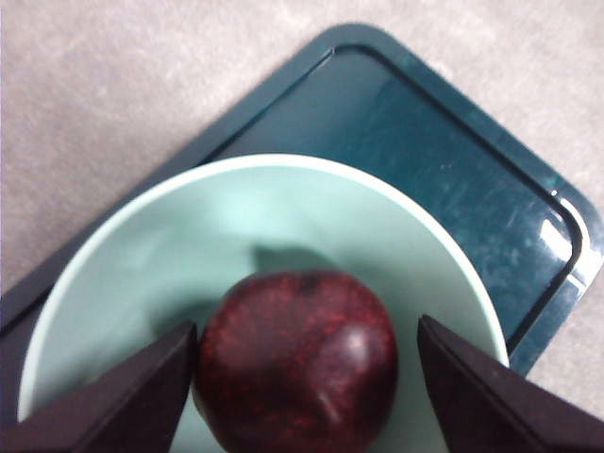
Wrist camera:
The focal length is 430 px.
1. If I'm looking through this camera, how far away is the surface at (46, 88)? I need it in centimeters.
18.9 cm
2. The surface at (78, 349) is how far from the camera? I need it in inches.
4.6 in
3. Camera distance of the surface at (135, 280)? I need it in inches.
5.2 in
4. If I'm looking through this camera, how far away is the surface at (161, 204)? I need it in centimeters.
12.3 cm
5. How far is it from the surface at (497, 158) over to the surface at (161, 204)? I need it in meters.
0.151 m
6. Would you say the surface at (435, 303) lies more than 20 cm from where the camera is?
nope
